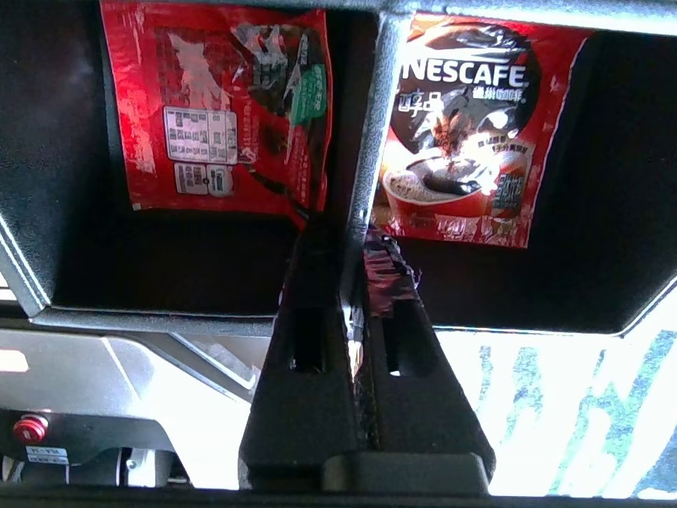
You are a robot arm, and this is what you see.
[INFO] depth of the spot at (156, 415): 0.387 meters
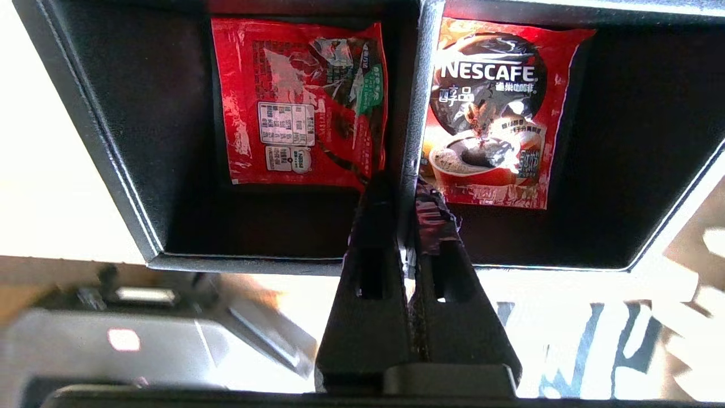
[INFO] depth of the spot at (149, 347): 0.455 meters
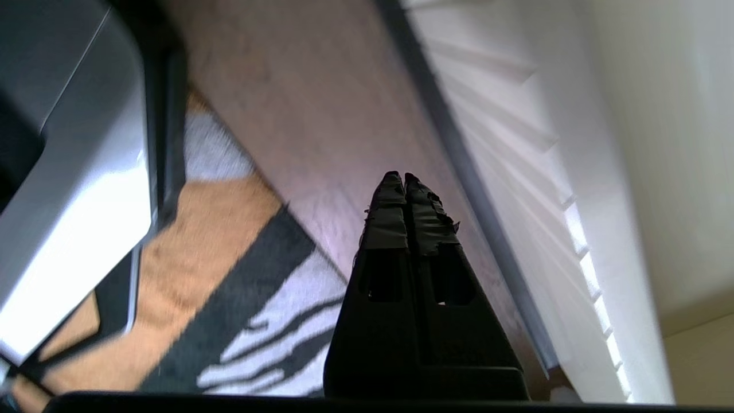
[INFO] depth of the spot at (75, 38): 0.226 meters
